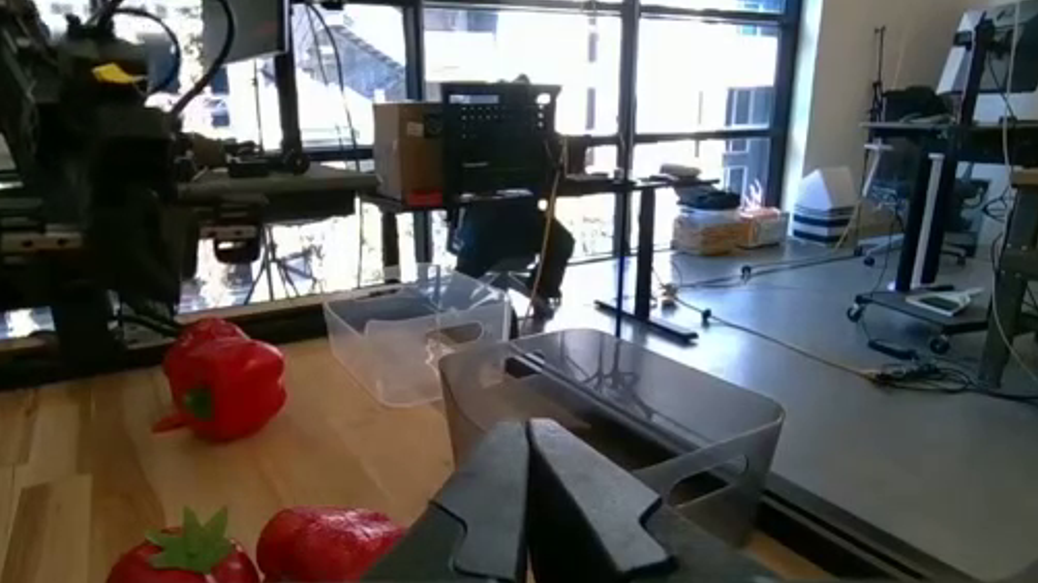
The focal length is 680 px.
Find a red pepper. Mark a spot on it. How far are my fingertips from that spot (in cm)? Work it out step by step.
Where the fingertips would meet: pixel (538, 451), depth ≈ 10.9 cm
Red pepper: pixel (226, 369), depth ≈ 51.7 cm
Ahead = object depth - fingertip depth = 51.7 - 10.9 = 40.8 cm
Right of the fingertips ≈ -20.0 cm
Down from the fingertips ≈ 0.7 cm
Total distance = √(ahead² + right² + down²) = √(40.8² + (-20.0)² + 0.7²) = 45.4 cm
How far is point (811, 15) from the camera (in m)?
4.322
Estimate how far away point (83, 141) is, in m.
0.478
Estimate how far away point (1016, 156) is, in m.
2.561
